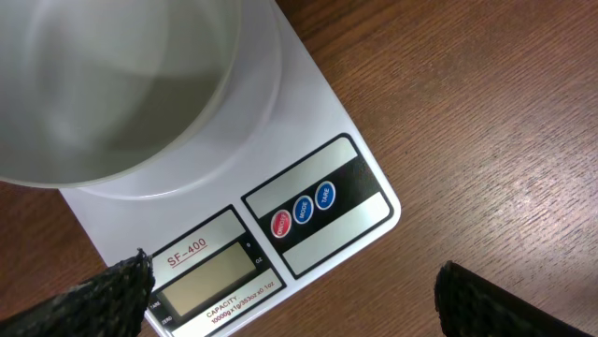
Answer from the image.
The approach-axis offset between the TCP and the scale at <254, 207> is 6.9 centimeters.
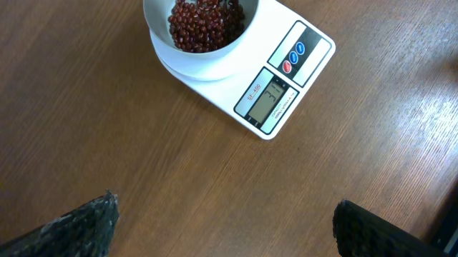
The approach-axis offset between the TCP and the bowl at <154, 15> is 21.1 centimeters.
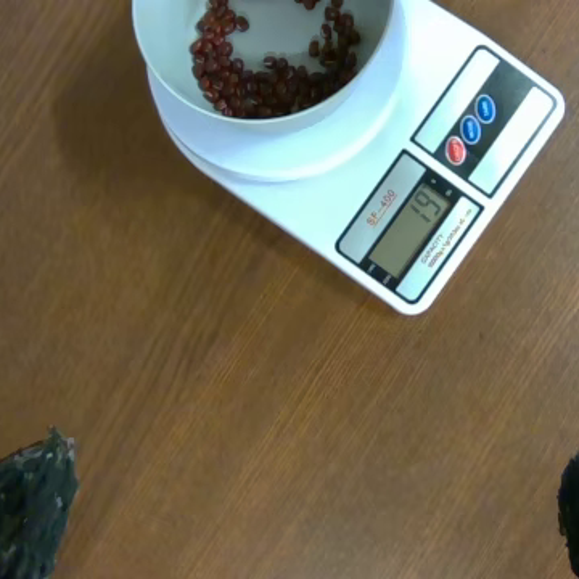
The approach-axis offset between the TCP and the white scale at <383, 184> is 21.4 centimeters.
